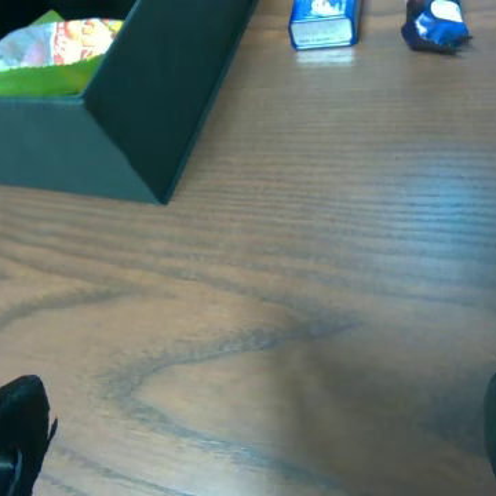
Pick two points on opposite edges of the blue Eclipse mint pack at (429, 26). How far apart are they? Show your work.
Physical size ≈ 3.2 cm
Endpoints: (403, 26), (466, 26)
Apparent size = 466 - 403 = 63 px
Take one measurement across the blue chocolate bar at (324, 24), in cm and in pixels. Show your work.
Physical size ≈ 3.9 cm
Endpoints: (290, 24), (357, 24)
Apparent size = 357 - 290 = 67 px
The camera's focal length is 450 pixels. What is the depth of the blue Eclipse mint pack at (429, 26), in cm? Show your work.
Distance = focal length · physical size / apparent size = 450 · 3.2 / 63 = 22.9 cm
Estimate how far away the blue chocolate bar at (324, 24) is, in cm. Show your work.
Distance = focal length · physical size / apparent size = 450 · 3.9 / 67 = 26.2 cm
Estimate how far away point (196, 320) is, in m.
0.208
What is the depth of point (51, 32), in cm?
26.4
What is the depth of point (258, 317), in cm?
20.1
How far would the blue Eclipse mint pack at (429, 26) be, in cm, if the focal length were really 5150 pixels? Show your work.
Distance = focal length · physical size / apparent size = 5150 · 3.2 / 63 = 261.6 cm
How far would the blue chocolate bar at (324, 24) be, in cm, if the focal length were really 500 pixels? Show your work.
Distance = focal length · physical size / apparent size = 500 · 3.9 / 67 = 29.1 cm
